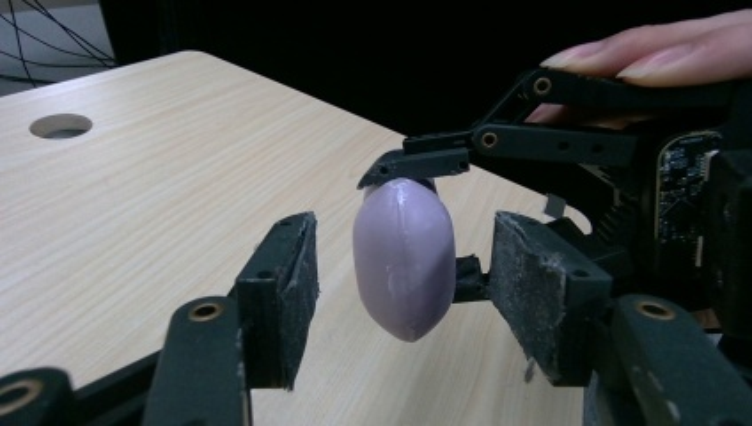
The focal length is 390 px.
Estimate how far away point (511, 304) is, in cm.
9.3
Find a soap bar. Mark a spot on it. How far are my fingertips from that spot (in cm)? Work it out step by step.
Where the fingertips would meet: at (408, 238), depth ≈ 11.4 cm
Soap bar: at (403, 229), depth ≈ 10.7 cm
Forward = object depth - fingertip depth = 10.7 - 11.4 = -0.7 cm
Right of the fingertips ≈ -0.2 cm
Down from the fingertips ≈ -0.3 cm
Distance = √(forward² + right² + down²) = √((-0.7)² + (-0.2)² + (-0.3)²) = 0.8 cm
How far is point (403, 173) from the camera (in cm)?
13.5
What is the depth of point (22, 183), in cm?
31.8
